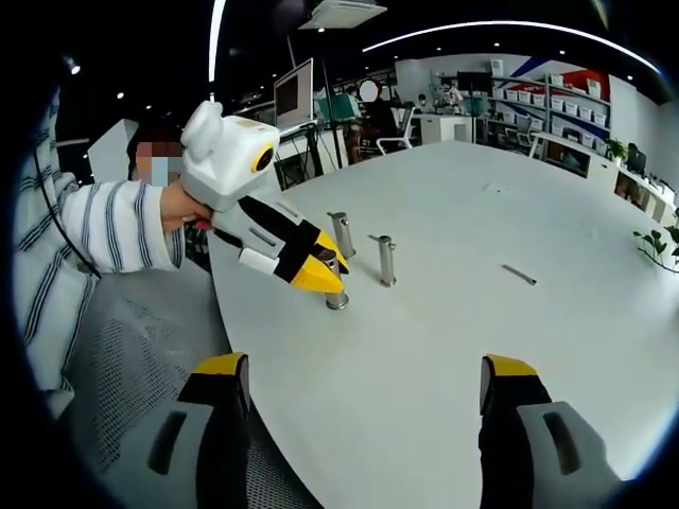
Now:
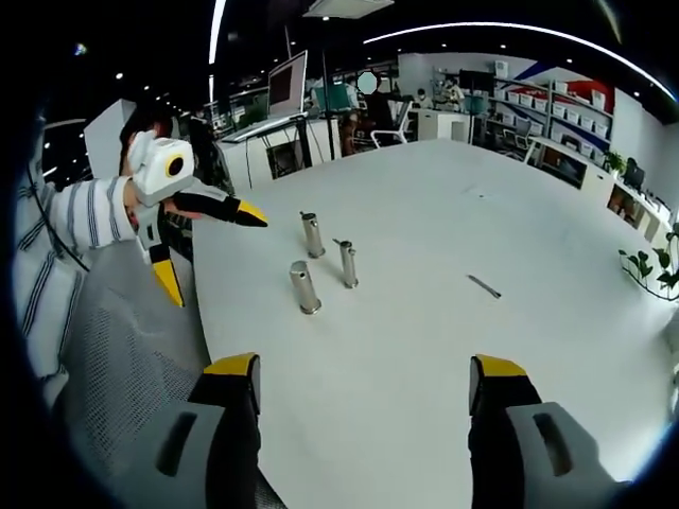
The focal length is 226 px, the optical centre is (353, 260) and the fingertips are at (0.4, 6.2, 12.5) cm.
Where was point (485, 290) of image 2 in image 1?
[520, 278]
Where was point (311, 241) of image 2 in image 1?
[341, 241]
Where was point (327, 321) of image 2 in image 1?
[359, 318]
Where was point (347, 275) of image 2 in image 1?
[385, 272]
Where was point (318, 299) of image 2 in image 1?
[346, 295]
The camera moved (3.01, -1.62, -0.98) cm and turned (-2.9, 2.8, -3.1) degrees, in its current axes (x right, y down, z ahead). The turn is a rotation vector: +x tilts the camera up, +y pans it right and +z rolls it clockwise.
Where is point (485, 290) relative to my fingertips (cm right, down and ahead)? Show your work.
Match in image 1: (520, 278)
Lens distortion: too large to triangulate
Estimated depth ≈ 25.4 cm
Right of the camera ≈ 17.0 cm
Down from the camera ≈ 3.9 cm
From the fingertips = (right, down, depth) - fingertips = (17.0, 3.9, 25.4) - (0.4, 6.2, 12.5) = (16.6, -2.3, 12.9) cm
Is that point where the fingertips would close? no
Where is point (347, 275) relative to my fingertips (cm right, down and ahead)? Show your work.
Match in image 1: (385, 272)
Lens distortion: small
Corrected for the turn = (385, 272) rotated by (2.9, -2.8, 3.1) degrees = (373, 262)
Shift in x = 373 - 347 = 26 px
Pixels from centre = 373 - 353 = 20 px
Depth = (focal length × move right - pixels from centre × move ahead) / shift = (226 × 3.01 - 20 × (-0.98)) / 26 = (680.26 - (-19.6)) / 26 = 699.86 / 26 = 26.9 cm
Right of the camera = (x - centre x) × depth / focal length = (347 - 353) × 26.9 / 226 = -0.7 cm
Down from the camera = (y - centre y) × depth / focal length = (275 - 260) × 26.9 / 226 = 1.8 cm
From the fingertips = (right, down, depth) - fingertips = (-0.7, 1.8, 26.9) - (0.4, 6.2, 12.5) = (-1.1, -4.4, 14.4) cm
Is that point where the fingertips would close? no
